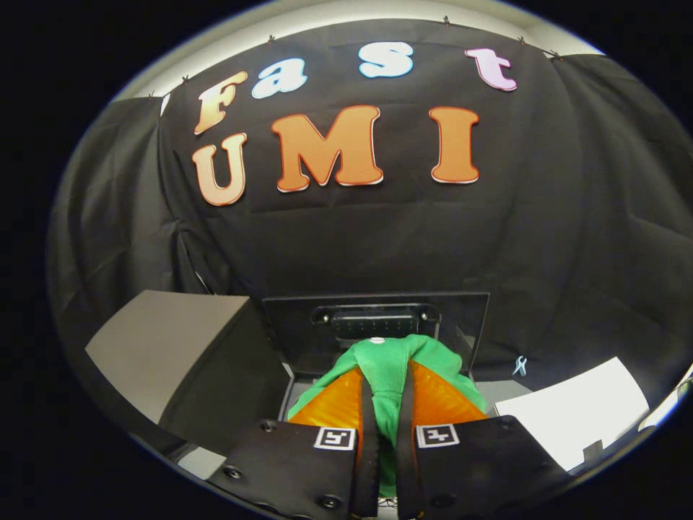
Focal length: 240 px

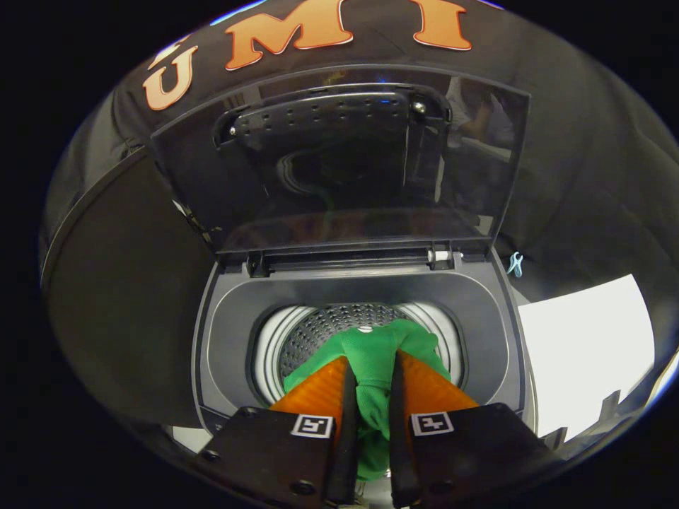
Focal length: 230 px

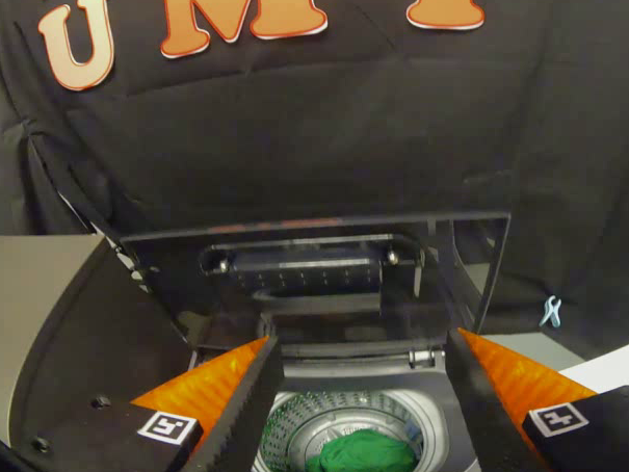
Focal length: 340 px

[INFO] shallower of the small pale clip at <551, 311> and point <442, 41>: point <442, 41>
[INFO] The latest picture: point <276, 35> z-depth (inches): 23.2
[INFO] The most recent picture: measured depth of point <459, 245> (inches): 11.4
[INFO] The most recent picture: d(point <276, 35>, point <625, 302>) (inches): 53.0
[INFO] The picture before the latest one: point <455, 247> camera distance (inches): 10.7
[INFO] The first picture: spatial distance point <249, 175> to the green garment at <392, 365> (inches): 37.0
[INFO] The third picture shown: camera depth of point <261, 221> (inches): 38.3
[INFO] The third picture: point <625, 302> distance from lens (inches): 29.8
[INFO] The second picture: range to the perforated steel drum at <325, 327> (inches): 12.1
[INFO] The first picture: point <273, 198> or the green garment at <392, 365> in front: green garment at <392, 365>
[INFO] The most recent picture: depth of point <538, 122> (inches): 24.6
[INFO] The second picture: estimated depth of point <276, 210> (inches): 9.5
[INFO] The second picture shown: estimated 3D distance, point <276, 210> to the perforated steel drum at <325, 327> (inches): 7.5
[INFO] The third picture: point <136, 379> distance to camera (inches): 12.8
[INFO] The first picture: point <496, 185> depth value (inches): 25.4
